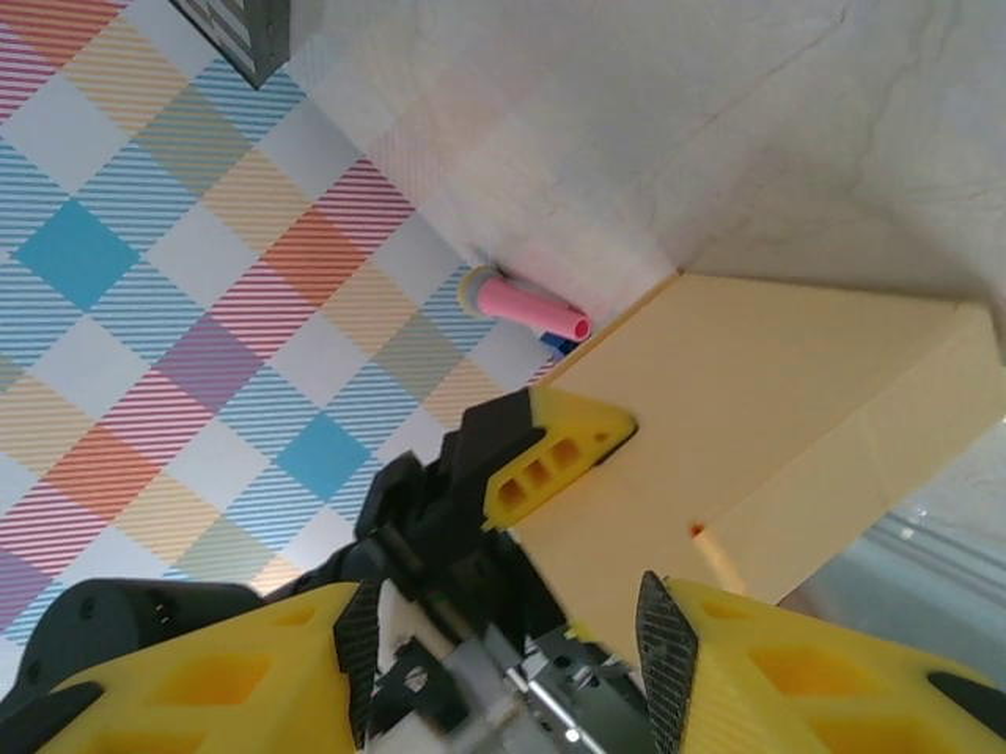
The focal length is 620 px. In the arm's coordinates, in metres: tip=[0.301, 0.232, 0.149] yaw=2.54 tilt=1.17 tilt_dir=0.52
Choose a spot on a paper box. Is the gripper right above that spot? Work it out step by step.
Paper box: at (786, 409)
Going straight down, the gripper lands: right of the picture
Gap right in the picture ≈ 0.033 m, ignoring height (the point only appears left of the landing spot because of the viewpoint)
Gap up in the picture ≈ -0.092 m
Picture right, in the arm's axes = (cos(yaw), sin(yaw)) = (cos(2.54), sin(2.54)) = (-0.824, 0.566)
Picture up, in the arm's axes = (-sin(yaw), cos(yaw)) = (-0.566, -0.824)
Move = gap right × picture right + gap up × picture up = 0.033 × (-0.824, 0.566) + (-0.092) × (-0.566, -0.824) = (0.025, 0.094) m
Target = tip + move = (0.301, 0.232) + (0.025, 0.094) = (0.326, 0.326) m
Distance to move = √(0.025² + 0.094²) = 0.097 m
Lined up (within 0.02 m)? 0.097 ≥ 0.02, so no
